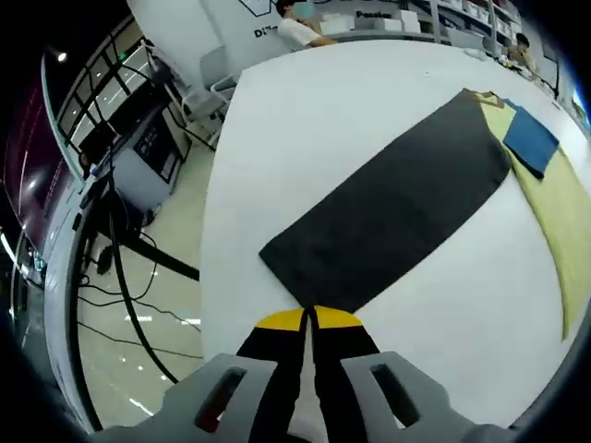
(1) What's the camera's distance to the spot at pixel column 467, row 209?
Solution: 130 mm
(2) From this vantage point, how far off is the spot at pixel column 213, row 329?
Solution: 144 mm
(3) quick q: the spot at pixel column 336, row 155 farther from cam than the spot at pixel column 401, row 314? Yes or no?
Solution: Yes
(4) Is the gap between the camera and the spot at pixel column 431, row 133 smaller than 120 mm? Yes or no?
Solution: No
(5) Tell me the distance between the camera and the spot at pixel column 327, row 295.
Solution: 134 mm
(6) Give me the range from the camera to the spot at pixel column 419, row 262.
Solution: 127 mm
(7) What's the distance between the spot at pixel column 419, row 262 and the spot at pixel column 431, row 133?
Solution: 165 mm
